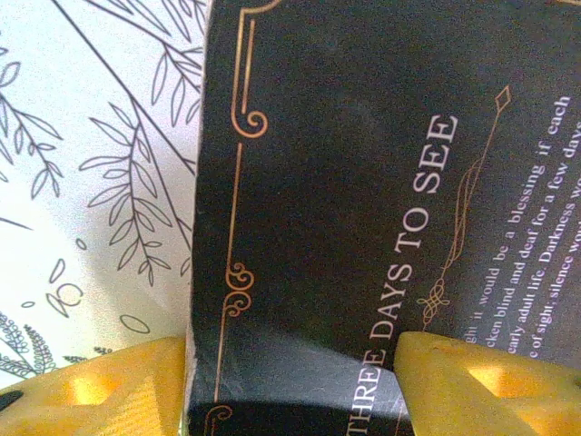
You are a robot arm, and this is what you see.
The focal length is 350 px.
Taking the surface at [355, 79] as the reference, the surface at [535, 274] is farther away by 1.0 in.
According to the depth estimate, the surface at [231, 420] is 3.7 in from the camera.
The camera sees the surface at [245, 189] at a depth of 2.8 in.
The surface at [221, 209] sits 2.9 in from the camera.
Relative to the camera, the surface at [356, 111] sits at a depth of 2.8 in.
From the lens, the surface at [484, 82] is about 2.8 in away.
